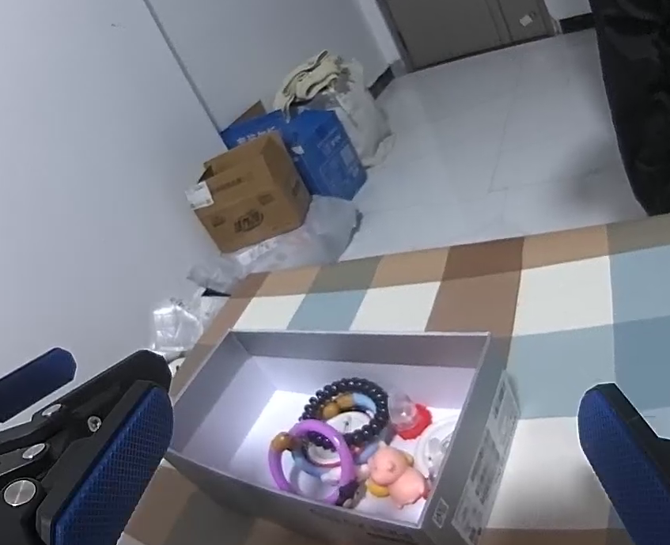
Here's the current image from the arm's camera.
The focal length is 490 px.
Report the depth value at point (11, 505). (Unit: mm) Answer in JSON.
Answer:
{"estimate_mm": 62}
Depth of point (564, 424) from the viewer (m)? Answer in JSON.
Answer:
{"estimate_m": 0.221}
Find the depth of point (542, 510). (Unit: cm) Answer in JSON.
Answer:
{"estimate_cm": 19.2}
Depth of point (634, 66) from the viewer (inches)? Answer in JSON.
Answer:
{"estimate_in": 14.1}
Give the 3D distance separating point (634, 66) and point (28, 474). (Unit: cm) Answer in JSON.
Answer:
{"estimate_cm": 50.0}
